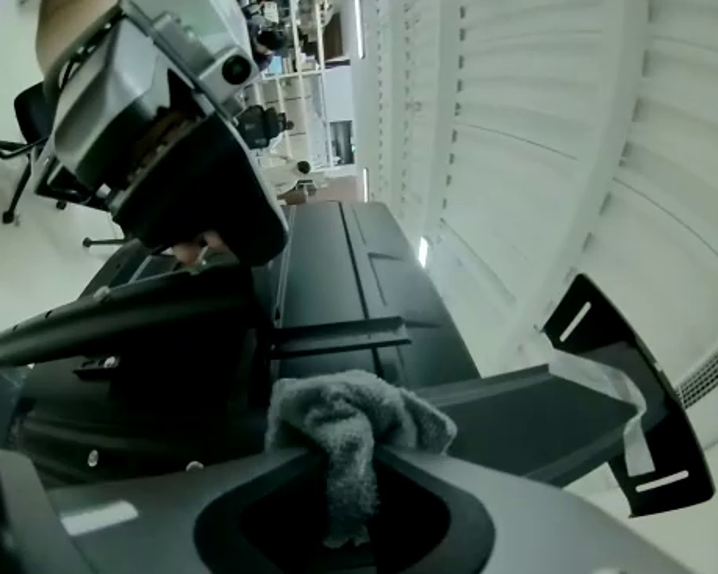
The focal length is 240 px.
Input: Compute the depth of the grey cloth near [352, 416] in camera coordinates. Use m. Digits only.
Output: 0.087
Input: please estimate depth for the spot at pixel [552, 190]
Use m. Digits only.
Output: 1.193
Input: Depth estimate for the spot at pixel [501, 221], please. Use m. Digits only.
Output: 1.736
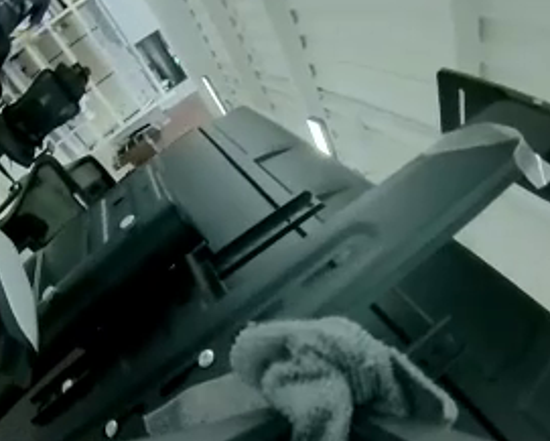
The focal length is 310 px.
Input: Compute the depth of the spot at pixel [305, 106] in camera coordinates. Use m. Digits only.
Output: 2.986
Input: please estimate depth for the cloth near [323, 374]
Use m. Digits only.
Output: 0.088
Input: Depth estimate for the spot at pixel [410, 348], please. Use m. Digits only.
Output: 0.190
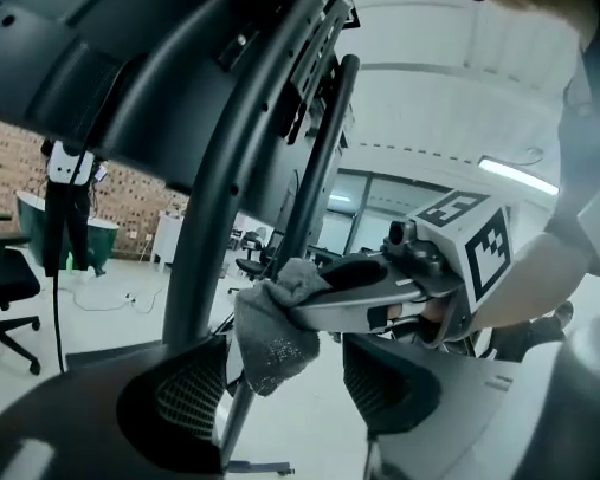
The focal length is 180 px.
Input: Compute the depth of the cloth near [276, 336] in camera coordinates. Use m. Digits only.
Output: 0.124
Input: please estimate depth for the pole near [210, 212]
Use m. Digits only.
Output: 0.153
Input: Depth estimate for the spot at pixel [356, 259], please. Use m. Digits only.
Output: 0.179
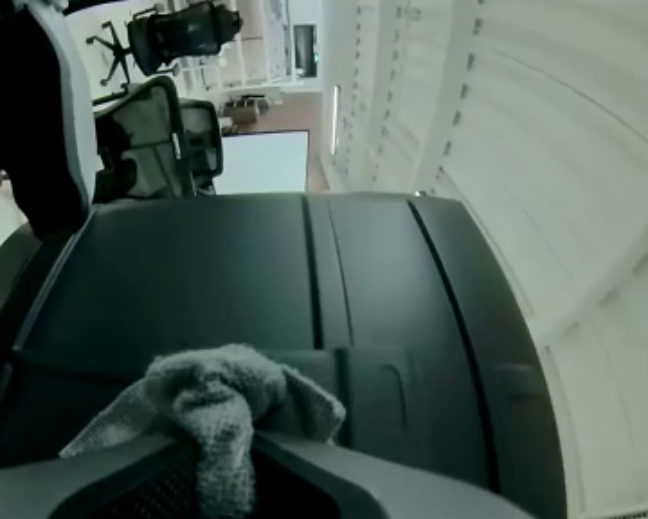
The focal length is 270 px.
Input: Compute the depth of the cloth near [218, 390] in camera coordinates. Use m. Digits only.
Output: 0.084
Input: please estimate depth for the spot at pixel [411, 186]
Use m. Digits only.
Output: 2.867
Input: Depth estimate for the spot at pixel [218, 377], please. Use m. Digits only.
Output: 0.086
